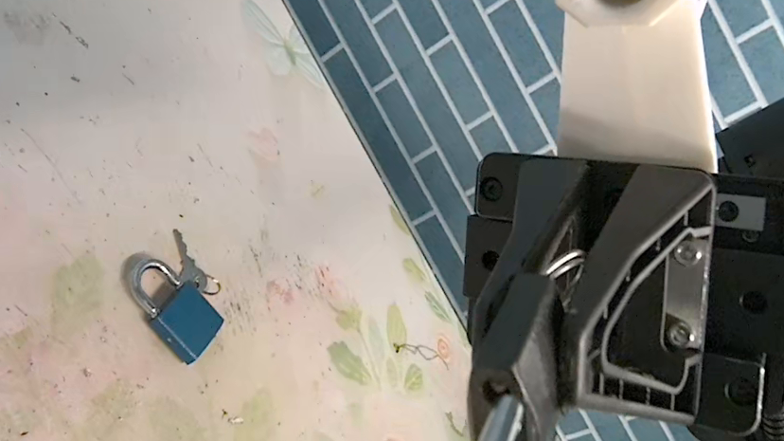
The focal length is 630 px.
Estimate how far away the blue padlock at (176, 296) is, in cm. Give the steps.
Real size ~ 6.4 cm
Edges: (150, 256), (207, 345)
Size in the image = sqrt((207 - 150)**2 + (345 - 256)**2) = 106 px
Depth = focal length * real size / size in the image = 630 * 6.4 / 106 = 38.0 cm
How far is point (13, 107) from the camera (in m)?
0.37
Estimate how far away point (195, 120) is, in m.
0.49
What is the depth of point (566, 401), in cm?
13.2
